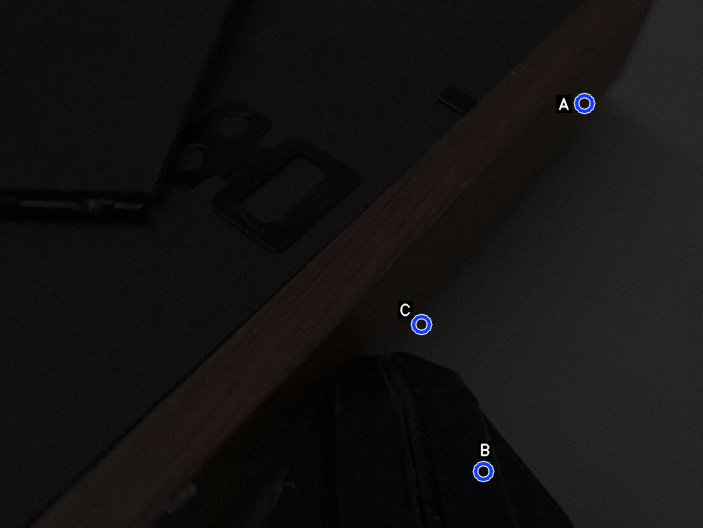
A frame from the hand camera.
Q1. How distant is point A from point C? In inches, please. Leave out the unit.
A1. 2.0

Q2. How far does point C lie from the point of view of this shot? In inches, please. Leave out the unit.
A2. 4.8

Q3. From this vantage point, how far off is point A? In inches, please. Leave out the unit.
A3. 5.2

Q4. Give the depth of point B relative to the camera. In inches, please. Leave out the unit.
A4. 2.6

